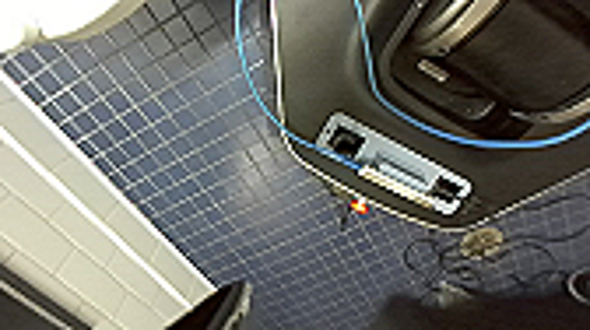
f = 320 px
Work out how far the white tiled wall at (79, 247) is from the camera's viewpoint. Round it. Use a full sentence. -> Along the camera's viewing axis, the white tiled wall at (79, 247) is 0.64 m out.
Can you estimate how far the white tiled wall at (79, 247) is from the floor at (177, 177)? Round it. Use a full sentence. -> The floor at (177, 177) and the white tiled wall at (79, 247) sit about 0.25 m from each other.
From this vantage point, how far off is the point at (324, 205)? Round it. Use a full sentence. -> The camera sees the point at (324, 205) at a depth of 0.83 m.
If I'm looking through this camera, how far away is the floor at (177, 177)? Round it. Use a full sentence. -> The floor at (177, 177) appears at a camera distance of 0.78 m.
